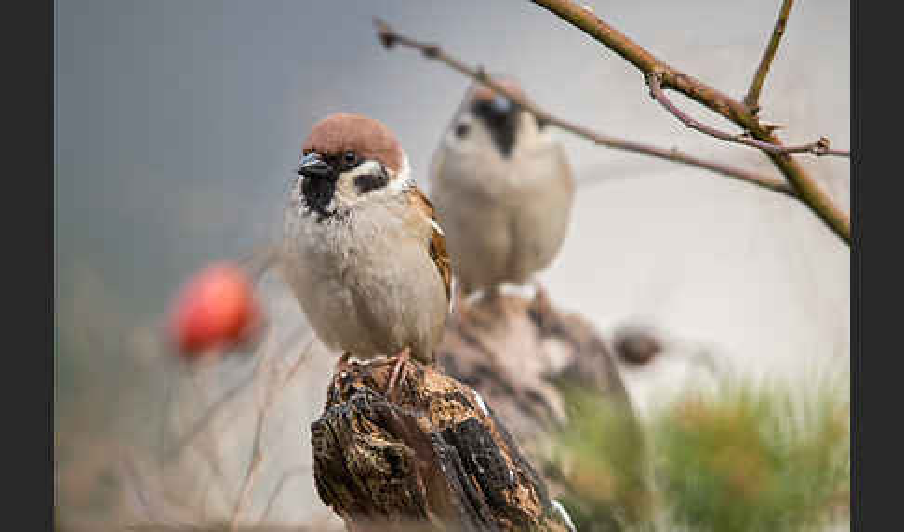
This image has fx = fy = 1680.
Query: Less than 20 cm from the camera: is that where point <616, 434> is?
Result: No.
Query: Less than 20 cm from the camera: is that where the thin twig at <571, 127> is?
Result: No.
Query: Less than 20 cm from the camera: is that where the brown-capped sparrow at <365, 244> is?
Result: No.
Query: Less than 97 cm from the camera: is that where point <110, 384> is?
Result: Yes.
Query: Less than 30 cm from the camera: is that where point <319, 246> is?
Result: No.
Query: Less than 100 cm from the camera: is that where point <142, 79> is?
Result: Yes.
